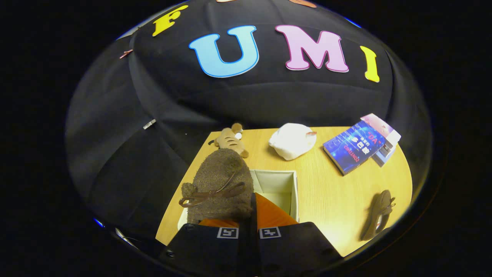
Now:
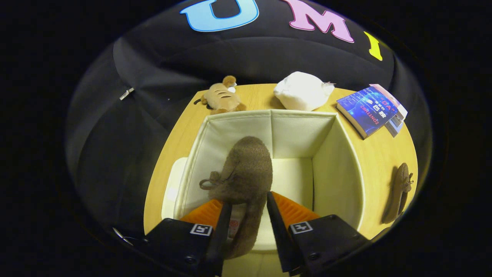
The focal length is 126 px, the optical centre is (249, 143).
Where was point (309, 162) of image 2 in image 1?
[288, 196]
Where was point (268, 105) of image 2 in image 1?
[266, 152]
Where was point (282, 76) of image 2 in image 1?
[281, 120]
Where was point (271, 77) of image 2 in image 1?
[272, 121]
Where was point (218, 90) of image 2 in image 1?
[228, 138]
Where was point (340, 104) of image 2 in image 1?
[325, 147]
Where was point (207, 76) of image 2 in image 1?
[219, 117]
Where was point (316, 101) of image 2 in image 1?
[301, 149]
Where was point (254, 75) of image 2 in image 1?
[258, 119]
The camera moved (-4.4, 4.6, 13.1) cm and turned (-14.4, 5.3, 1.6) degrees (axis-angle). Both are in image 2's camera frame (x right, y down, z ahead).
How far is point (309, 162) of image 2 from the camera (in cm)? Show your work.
In image 1: (288, 196)
Lens distortion: too large to triangulate
Depth ≈ 25.8 cm
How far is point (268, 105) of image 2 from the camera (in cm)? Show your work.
In image 1: (266, 152)
Lens distortion: too large to triangulate
Depth ≈ 41.0 cm
